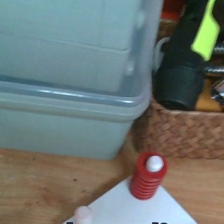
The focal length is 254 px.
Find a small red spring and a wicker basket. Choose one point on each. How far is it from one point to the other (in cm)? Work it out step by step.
Small red spring: pixel (146, 177), depth: about 22.9 cm
Wicker basket: pixel (211, 125), depth: about 26.4 cm
Difference in the image plane: about 8.8 cm
Depth difference = 26.4 - 22.9 = 3.5 cm
Distance = sqrt(difference in the image plane^2 + depth difference^2) = sqrt(8.8^2 + 3.5^2) = 9.5 cm
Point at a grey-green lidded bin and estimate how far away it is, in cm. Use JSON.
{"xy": [24, 54], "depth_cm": 18.8}
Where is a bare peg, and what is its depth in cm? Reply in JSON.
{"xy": [83, 217], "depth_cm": 19.3}
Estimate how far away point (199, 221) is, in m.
0.28
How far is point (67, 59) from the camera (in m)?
0.19
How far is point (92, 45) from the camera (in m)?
0.18
